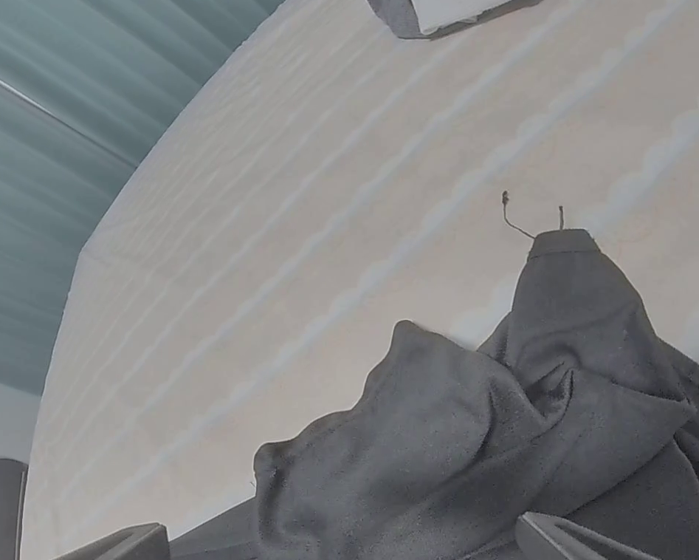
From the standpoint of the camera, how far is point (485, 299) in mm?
202

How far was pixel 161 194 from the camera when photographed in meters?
0.745

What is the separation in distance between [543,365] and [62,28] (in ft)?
5.468

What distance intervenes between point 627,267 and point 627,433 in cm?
8.1

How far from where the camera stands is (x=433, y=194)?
26.2 centimetres

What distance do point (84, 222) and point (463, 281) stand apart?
5.902ft

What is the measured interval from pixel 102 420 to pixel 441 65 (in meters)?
0.592

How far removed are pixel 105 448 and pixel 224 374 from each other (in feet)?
0.869

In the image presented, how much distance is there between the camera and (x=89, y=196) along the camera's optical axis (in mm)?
1437

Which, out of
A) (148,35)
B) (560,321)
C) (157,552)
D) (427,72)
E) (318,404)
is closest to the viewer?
(157,552)

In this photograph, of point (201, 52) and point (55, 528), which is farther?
point (201, 52)

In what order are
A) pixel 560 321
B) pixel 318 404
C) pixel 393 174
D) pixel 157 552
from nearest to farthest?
pixel 157 552 → pixel 560 321 → pixel 318 404 → pixel 393 174

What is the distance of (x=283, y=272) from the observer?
32.8 centimetres

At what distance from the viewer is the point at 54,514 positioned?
449 millimetres

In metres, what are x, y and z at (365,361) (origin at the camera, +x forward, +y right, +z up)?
(0.230, 0.010, -0.050)

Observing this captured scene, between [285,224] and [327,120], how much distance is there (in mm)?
138

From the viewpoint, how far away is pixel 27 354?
5.749 feet

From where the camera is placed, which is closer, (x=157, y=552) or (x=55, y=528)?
(x=157, y=552)

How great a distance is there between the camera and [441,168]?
0.270m

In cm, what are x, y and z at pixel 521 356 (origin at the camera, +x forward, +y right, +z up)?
(17.2, 8.3, -3.5)

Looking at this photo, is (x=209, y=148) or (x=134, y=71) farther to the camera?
(x=134, y=71)

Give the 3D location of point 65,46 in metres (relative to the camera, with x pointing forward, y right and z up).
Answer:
(1.060, -0.982, 0.866)

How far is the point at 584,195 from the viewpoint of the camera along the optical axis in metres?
0.194
